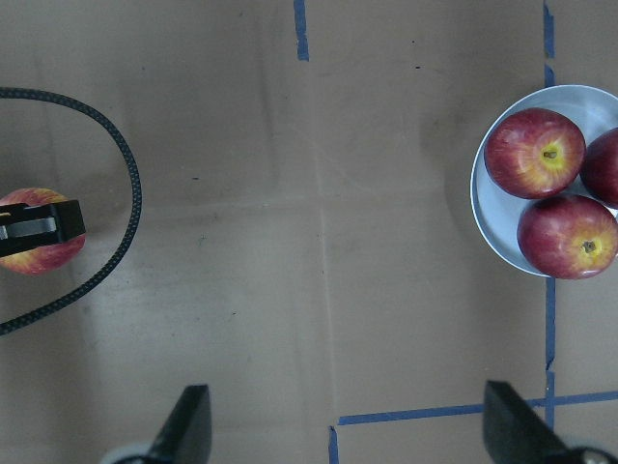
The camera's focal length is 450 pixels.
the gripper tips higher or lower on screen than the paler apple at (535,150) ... Lower
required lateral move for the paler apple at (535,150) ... Right
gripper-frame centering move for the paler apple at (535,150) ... Right: 7 inches, then up: 4 inches
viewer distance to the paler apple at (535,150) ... 14 inches
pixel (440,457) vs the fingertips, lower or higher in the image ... Lower
